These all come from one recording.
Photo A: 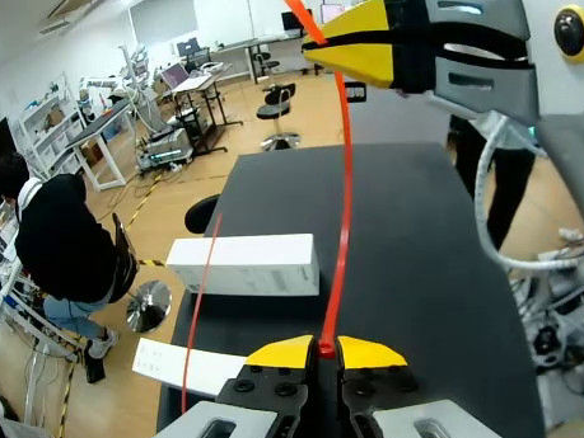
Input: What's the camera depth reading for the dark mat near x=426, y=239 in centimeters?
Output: 53.0
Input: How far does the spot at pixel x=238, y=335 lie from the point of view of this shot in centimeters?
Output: 46.2
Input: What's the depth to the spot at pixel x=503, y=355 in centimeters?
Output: 31.3
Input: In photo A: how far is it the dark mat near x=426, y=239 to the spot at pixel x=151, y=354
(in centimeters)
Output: 57.5
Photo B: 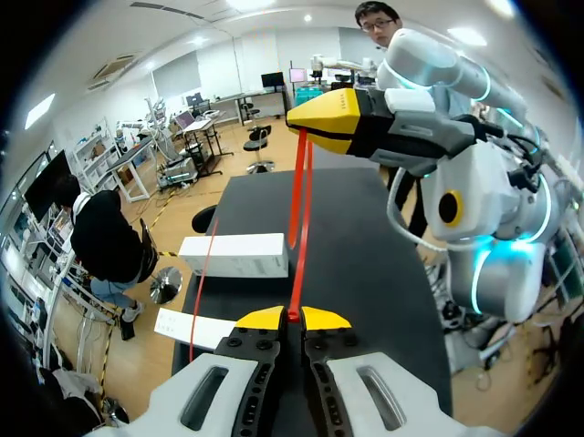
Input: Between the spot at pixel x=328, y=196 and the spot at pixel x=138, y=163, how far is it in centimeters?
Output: 537.8
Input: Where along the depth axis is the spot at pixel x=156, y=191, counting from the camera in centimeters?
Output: 245.3
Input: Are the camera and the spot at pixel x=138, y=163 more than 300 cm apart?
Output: Yep.
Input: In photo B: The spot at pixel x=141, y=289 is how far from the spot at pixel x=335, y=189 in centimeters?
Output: 184.8
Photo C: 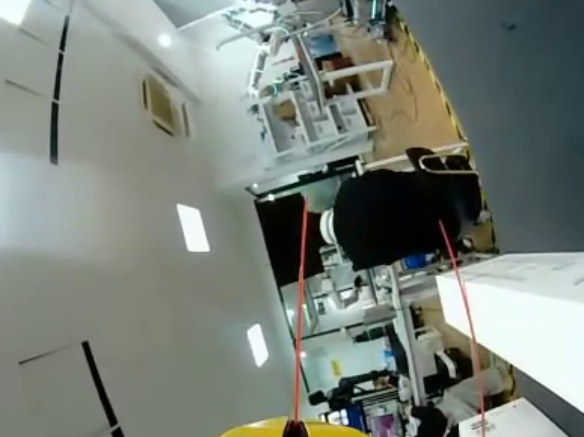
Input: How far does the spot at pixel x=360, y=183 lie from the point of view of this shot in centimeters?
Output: 147.5
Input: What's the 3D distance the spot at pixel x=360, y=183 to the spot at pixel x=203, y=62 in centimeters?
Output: 490.3
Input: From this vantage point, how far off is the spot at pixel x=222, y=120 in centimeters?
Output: 502.1
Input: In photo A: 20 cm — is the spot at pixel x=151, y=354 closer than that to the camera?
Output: Nope.
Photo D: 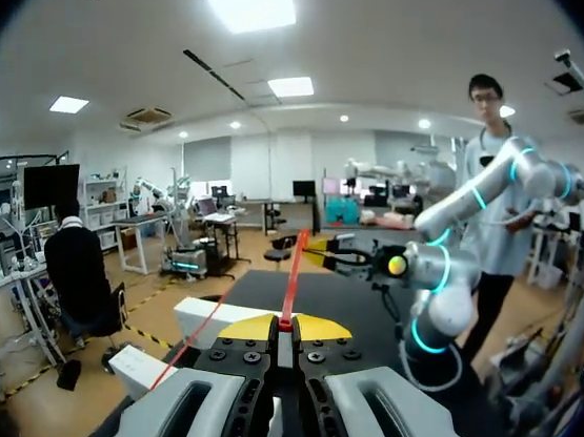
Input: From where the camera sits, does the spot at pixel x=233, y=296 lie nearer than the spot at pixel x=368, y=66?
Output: Yep.
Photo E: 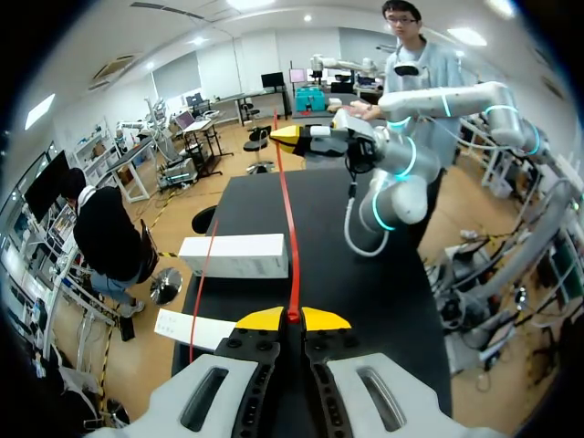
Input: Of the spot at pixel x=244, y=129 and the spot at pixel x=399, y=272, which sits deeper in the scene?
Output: spot at pixel x=244, y=129
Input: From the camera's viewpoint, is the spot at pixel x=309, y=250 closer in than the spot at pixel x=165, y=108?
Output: Yep.
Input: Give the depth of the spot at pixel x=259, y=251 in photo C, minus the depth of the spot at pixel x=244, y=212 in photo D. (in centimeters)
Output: 318.2
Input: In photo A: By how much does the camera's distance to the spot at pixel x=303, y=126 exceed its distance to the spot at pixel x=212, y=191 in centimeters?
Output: 57.3
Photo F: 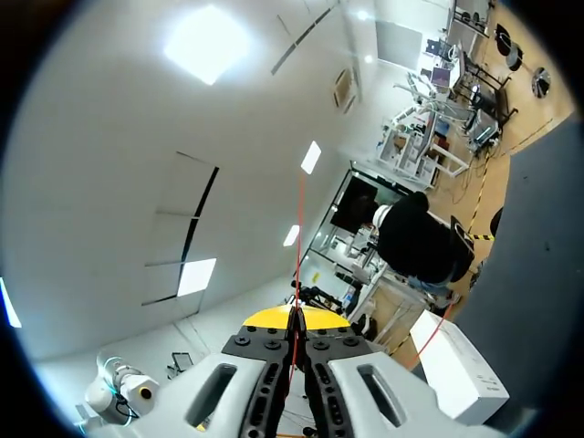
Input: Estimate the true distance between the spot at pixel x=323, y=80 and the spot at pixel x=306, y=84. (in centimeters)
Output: 52.2
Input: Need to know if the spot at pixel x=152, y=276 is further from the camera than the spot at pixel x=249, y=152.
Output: Nope.
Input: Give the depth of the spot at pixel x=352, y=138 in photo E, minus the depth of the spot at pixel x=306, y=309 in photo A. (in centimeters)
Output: -16.3
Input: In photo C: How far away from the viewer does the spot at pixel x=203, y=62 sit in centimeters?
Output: 510.5
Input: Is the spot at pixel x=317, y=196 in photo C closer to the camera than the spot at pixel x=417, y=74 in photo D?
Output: Nope.
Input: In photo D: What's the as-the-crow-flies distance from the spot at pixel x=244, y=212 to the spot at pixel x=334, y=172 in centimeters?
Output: 288.1
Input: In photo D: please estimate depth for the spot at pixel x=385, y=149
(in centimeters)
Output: 488.1
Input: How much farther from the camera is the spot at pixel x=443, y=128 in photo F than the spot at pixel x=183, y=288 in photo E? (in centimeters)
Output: 204.4
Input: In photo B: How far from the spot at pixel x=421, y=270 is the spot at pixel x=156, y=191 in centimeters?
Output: 332.1
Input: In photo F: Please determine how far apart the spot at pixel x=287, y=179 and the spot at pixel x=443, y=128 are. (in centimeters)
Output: 422.9
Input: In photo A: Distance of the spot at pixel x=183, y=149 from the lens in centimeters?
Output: 253.5
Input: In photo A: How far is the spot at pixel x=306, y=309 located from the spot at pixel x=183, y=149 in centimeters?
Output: 251.0
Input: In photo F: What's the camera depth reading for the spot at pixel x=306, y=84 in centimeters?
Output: 229.7
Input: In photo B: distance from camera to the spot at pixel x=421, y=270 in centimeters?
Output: 46.3
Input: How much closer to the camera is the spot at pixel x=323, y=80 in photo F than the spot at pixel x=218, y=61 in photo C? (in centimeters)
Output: 249.4
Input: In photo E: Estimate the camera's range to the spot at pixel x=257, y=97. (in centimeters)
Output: 384.7
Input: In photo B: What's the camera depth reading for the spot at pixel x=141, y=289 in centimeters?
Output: 130.7
